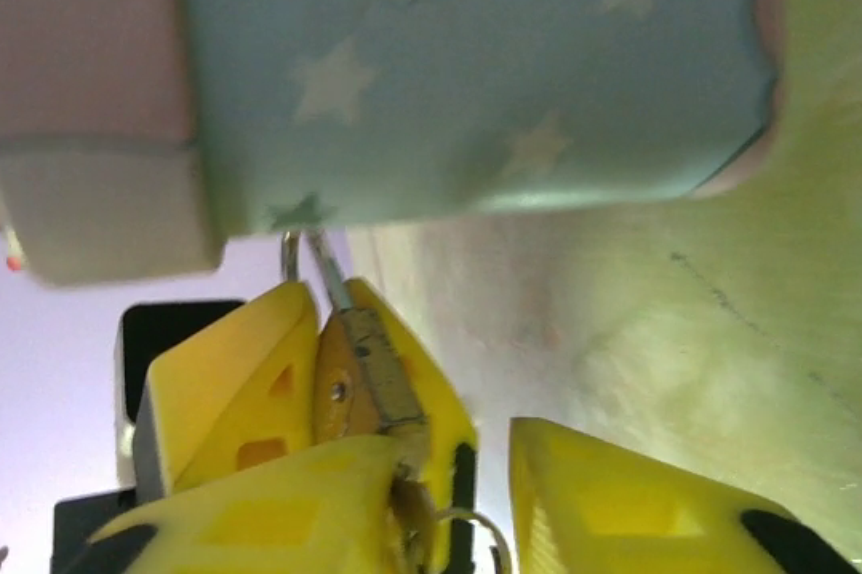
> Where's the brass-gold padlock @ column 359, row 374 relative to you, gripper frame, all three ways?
left 1.4 cm, up 0.7 cm, forward 0.8 cm
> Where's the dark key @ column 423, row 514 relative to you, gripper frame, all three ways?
left 0.3 cm, down 0.3 cm, back 0.8 cm
